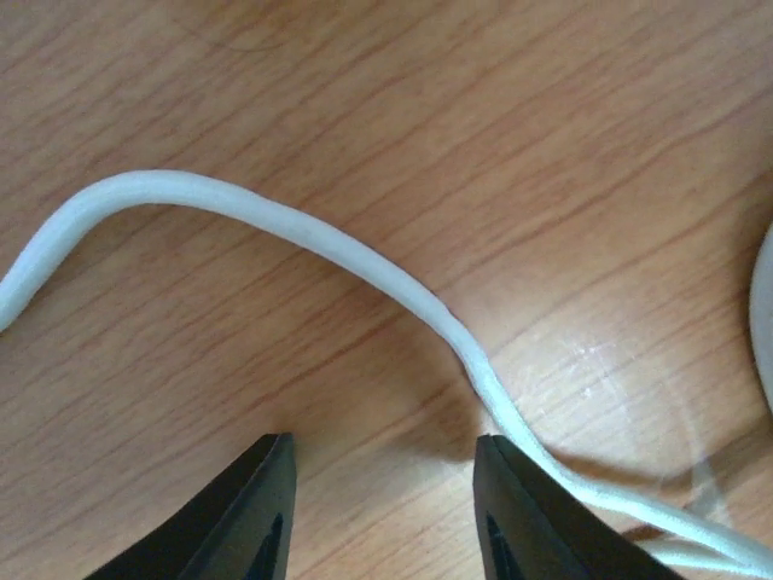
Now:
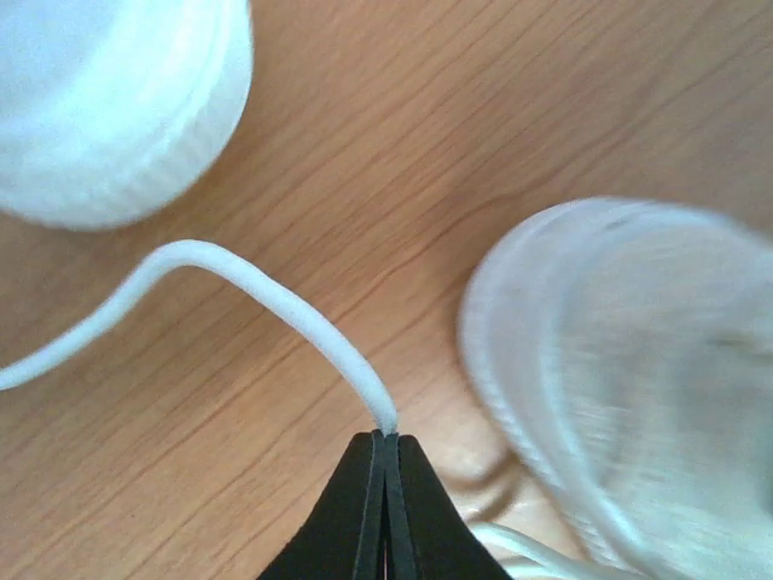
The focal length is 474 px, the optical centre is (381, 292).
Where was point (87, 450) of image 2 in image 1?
[177, 364]
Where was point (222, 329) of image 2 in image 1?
[398, 204]
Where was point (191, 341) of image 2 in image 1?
[347, 217]
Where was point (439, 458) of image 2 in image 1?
[666, 434]
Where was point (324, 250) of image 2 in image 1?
[577, 93]
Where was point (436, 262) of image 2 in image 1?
[744, 139]
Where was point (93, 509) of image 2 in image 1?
[182, 446]
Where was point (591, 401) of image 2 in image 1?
out of view
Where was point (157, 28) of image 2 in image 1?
out of view
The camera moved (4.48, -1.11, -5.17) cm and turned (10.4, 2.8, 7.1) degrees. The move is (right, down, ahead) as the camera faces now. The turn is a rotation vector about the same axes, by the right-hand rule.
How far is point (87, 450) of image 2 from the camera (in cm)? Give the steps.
Match in image 1: (177, 364)
Lens distortion: small
Without the rotation = (177, 364) rotated by (-10.4, -2.8, -7.1) degrees = (154, 487)
Parallax in x = 154 - 87 = 67 px
Pixels from centre = 154 - 381 = -227 px
Depth = (focal length · move right - pixels from centre · move ahead) / parallax = (474 · 4.48 - (-227) · (-5.17)) / 67 = (2123.52 - 1173.59) / 67 = 949.93 / 67 = 14.2 cm
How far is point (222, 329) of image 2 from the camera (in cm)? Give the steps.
Match in image 1: (398, 204)
Lens distortion: small
Without the rotation = (398, 204) rotated by (-10.4, -2.8, -7.1) degrees = (369, 291)
Parallax in x = 369 - 222 = 147 px
Pixels from centre = 369 - 381 = -12 px
Depth = (focal length · move right - pixels from centre · move ahead) / parallax = (474 · 4.48 - (-12) · (-5.17)) / 147 = (2123.52 - 62.04) / 147 = 2061.48 / 147 = 14.0 cm
